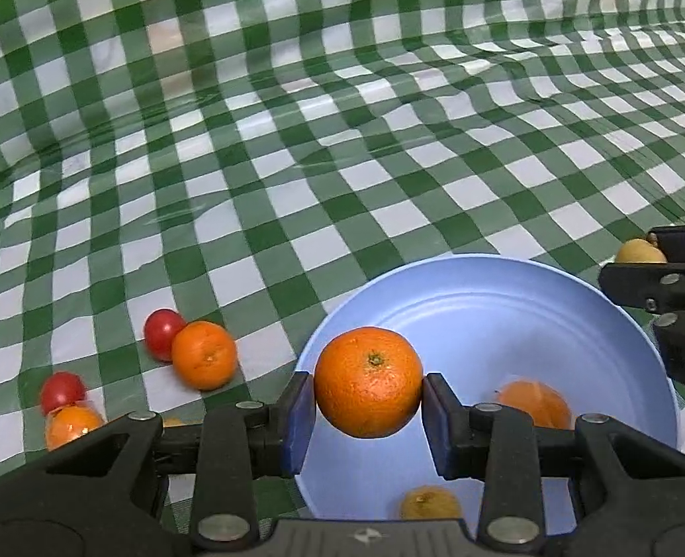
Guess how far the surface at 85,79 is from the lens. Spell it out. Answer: Forty-two centimetres.
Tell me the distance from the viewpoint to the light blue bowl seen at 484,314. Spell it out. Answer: Twenty-eight centimetres.
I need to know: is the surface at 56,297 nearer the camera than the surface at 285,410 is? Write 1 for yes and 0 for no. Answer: 0
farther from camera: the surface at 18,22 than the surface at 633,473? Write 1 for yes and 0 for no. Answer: 1
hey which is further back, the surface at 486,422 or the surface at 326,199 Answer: The surface at 326,199.
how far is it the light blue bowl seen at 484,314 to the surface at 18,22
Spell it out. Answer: Forty-nine centimetres.
